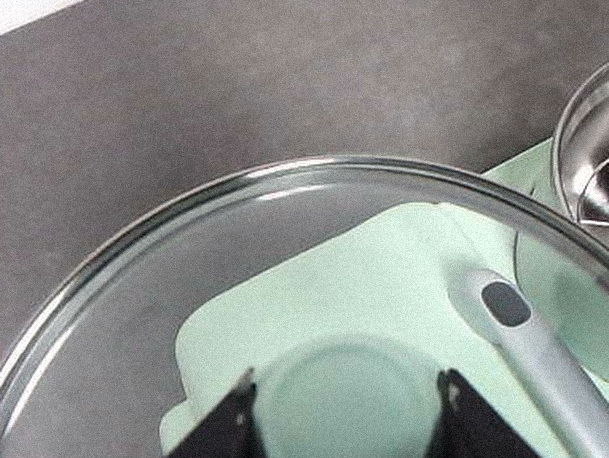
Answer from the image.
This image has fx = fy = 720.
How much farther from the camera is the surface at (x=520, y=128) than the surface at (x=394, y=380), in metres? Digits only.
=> 0.392
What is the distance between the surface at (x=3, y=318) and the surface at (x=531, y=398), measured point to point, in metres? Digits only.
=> 0.323
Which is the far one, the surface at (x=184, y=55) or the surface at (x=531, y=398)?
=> surface at (x=184, y=55)
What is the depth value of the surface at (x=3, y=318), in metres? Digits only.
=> 0.467
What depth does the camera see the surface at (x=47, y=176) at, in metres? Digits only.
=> 0.512
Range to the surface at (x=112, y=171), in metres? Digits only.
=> 0.510
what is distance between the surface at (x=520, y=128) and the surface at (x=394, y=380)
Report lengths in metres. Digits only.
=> 0.426
